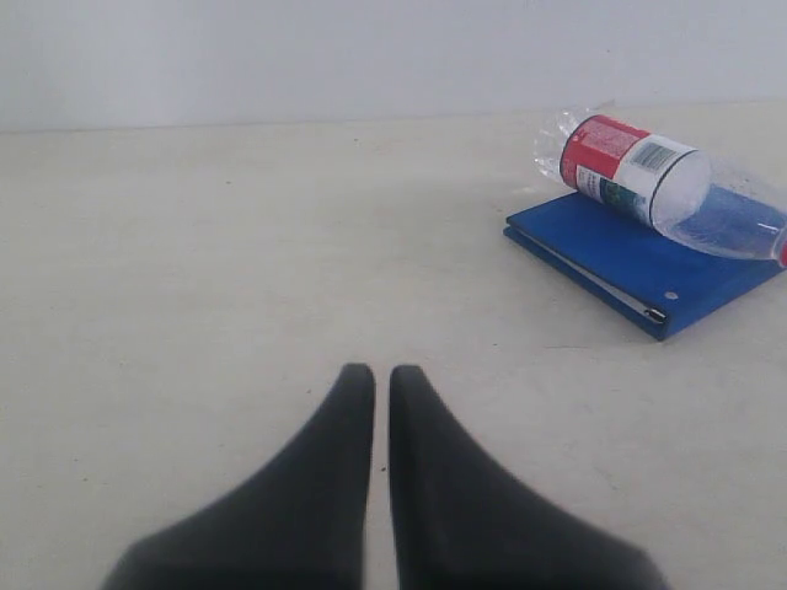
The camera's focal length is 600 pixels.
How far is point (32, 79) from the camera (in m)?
0.573
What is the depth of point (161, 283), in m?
0.408
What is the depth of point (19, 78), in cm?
57.0
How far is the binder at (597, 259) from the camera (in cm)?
39.8
